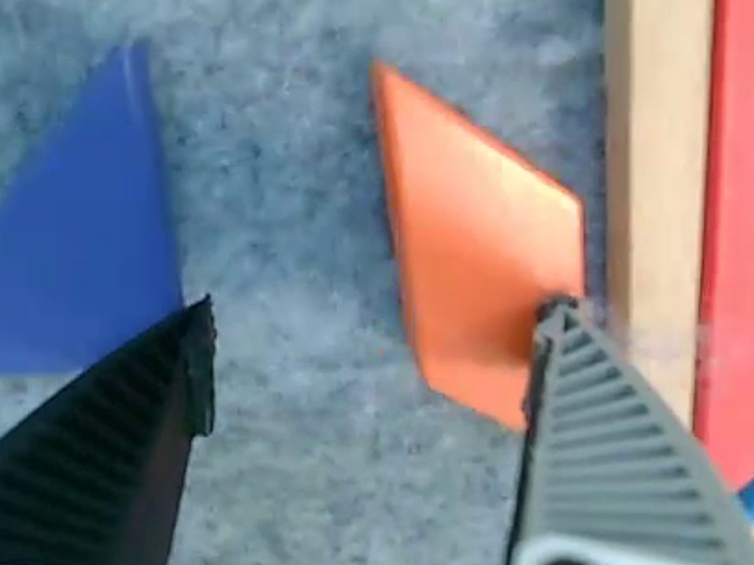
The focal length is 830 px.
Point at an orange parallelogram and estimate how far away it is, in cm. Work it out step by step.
Location: (484, 228)
Edges: (398, 253), (581, 228)
Size in the image = sqrt((581 - 398)**2 + (253 - 228)**2) = 185 px
Physical size ~ 2.4 cm
Distance from the camera = focal length * physical size / size in the image = 830 * 2.4 / 185 = 10.8 cm
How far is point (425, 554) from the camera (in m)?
0.147
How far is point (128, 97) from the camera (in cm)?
10.0
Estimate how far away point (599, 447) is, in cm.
8.9
